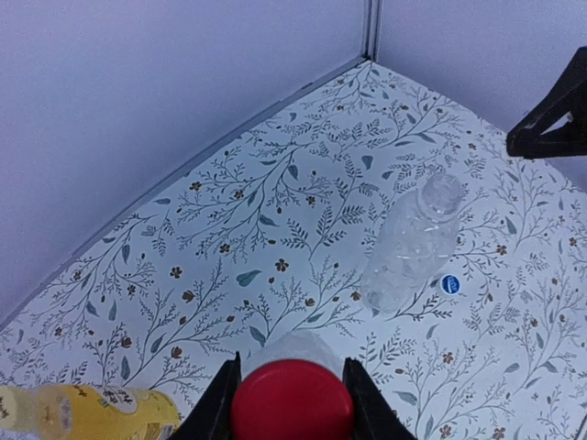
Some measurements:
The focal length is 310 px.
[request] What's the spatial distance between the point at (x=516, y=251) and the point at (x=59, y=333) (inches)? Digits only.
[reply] 26.7
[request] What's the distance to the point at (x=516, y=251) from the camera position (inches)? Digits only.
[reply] 14.7
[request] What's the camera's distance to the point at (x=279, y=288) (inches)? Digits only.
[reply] 14.8
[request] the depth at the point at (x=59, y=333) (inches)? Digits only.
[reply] 13.7
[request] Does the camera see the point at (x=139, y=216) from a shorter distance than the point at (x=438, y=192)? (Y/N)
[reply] N
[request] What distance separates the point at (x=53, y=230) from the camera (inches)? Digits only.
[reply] 15.1
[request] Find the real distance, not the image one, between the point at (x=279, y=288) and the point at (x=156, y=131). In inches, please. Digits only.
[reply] 11.7
